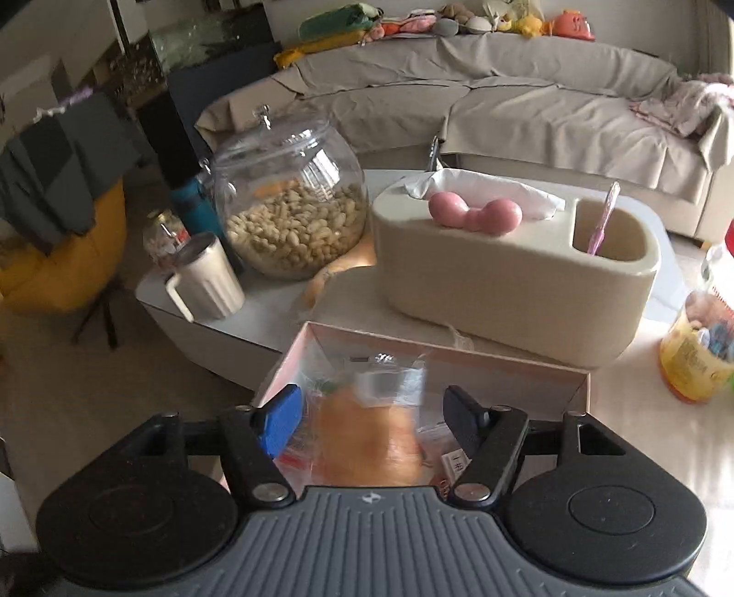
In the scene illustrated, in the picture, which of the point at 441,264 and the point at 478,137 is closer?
the point at 441,264

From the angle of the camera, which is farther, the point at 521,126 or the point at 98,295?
the point at 98,295

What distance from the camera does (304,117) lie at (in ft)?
1.638

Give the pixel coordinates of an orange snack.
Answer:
(367,436)

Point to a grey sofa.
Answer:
[505, 92]

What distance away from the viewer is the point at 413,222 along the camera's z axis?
0.801ft

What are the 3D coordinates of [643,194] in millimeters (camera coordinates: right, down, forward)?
(1050, -449, 949)

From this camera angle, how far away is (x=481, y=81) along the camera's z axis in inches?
54.08

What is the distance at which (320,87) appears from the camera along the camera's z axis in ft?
5.806

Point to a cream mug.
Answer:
[207,280]

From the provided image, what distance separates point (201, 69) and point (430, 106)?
4.357 feet

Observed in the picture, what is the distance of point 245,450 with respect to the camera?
0.230 ft

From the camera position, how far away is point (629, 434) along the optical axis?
7.78 inches

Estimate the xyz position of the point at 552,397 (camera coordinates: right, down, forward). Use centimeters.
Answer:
(11.2, 5.4, 18.6)

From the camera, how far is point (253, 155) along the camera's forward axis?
485 millimetres

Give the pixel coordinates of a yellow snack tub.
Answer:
[697,354]

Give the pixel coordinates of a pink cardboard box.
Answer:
(459, 363)

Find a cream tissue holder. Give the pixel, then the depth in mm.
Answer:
(505, 262), 215 mm

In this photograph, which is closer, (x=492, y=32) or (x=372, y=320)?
(x=372, y=320)

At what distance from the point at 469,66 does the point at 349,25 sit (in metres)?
0.739

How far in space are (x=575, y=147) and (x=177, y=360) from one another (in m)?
1.644

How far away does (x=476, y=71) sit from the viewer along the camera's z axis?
1.391m

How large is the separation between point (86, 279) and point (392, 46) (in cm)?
194.1
